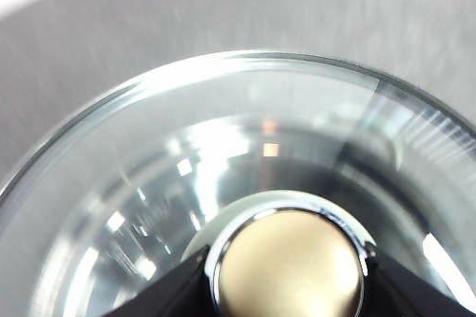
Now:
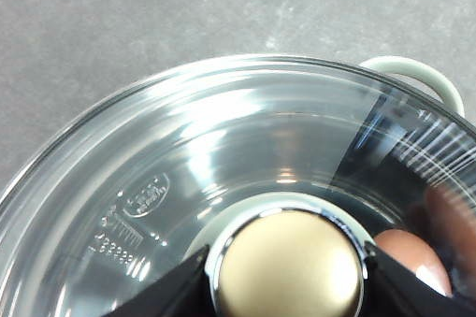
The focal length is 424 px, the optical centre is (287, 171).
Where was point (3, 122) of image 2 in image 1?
[15, 150]
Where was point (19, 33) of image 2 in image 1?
[29, 72]
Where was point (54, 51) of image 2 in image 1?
[62, 89]
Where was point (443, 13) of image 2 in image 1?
[398, 63]
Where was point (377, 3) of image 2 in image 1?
[343, 53]
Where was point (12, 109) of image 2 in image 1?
[23, 139]
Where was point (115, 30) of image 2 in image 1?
[117, 71]
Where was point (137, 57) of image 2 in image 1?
hidden
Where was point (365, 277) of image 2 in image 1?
moved
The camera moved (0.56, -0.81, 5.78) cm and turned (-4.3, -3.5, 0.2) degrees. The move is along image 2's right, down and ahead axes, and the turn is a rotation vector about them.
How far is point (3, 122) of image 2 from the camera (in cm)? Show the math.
Match in image 1: (15, 150)
Lens distortion: small
With the camera's turn undone = (15, 150) rotated by (4.3, 3.5, -0.2) degrees = (49, 120)
Parallax in x = 49 - 3 = 46 px
Pixels from centre = 49 - 287 = -238 px
Depth = (focal length * move right - pixels from centre * move ahead) / parallax = (424 * 0.56 - (-238) * 5.78) / 46 = (237.44 - (-1375.64)) / 46 = 1613.08 / 46 = 35.1 cm
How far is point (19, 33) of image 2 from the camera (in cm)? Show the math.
Match in image 1: (29, 72)
Lens distortion: small
With the camera's turn undone = (29, 72) rotated by (4.3, 3.5, -0.2) degrees = (58, 43)
Parallax in x = 58 - 19 = 39 px
Pixels from centre = 58 - 287 = -229 px
Depth = (focal length * move right - pixels from centre * move ahead) / parallax = (424 * 0.56 - (-229) * 5.78) / 39 = (237.44 - (-1323.62)) / 39 = 1561.06 / 39 = 40.0 cm
